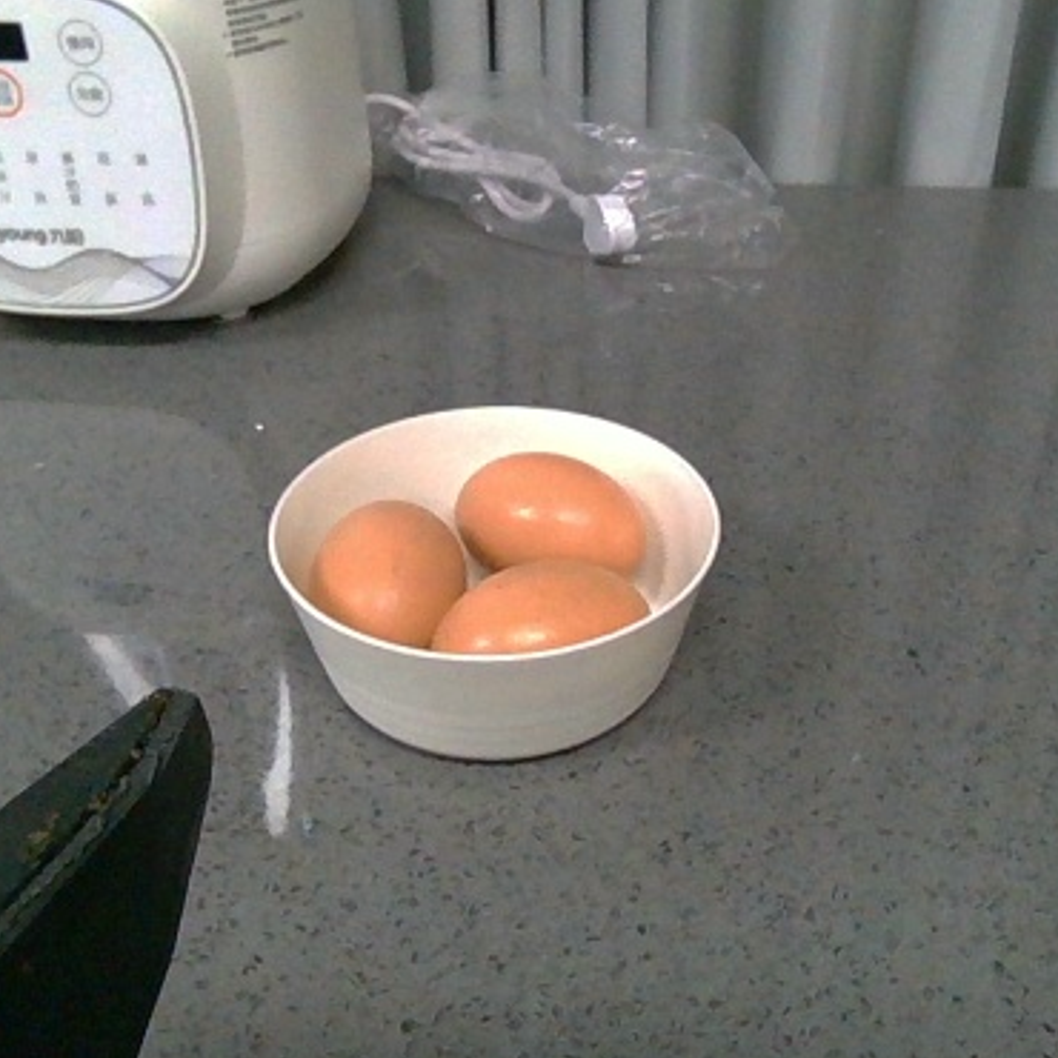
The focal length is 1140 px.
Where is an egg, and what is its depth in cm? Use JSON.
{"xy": [387, 579], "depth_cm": 29.2}
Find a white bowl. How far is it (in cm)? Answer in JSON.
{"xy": [539, 701], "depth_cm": 27.0}
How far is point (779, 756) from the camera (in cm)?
29.3
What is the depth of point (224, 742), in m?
0.296
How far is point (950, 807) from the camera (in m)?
0.278
